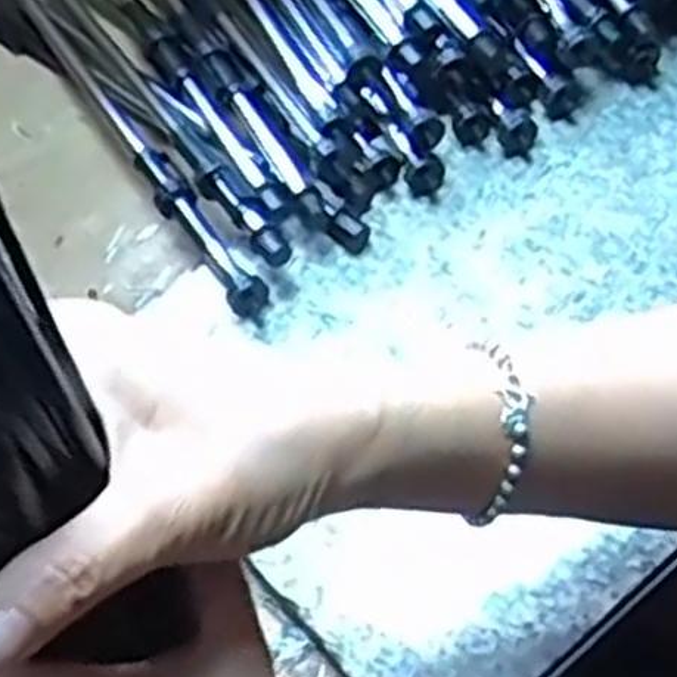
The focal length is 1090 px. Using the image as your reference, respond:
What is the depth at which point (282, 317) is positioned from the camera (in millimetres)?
530

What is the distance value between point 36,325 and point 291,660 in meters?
0.271

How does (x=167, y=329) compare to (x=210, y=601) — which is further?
(x=167, y=329)

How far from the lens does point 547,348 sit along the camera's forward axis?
496 mm

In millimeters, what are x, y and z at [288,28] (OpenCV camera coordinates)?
(-24, -162, 600)

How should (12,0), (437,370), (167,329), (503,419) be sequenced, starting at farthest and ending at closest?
(12,0), (167,329), (437,370), (503,419)

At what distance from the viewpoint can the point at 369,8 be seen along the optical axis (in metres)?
0.580

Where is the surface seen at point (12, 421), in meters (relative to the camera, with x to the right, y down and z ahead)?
(-0.071, 0.019, 0.255)

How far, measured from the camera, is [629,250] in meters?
0.513

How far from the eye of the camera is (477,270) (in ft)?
1.715

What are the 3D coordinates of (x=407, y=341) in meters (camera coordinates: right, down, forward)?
(0.033, 0.002, 0.512)

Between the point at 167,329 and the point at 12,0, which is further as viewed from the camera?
the point at 12,0

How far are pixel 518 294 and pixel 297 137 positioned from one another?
134 mm

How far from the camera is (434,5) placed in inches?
22.18

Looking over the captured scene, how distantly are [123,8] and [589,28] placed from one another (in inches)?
10.40

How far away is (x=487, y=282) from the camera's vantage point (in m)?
0.519

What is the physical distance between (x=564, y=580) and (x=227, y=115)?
29.0 cm

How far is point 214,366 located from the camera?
53.4 centimetres

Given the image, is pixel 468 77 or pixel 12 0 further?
pixel 12 0

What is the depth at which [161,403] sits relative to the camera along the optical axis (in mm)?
282

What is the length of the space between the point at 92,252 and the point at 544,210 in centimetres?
23.8

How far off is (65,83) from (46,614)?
45.7 centimetres

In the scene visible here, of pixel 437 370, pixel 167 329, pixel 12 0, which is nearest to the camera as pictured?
pixel 437 370
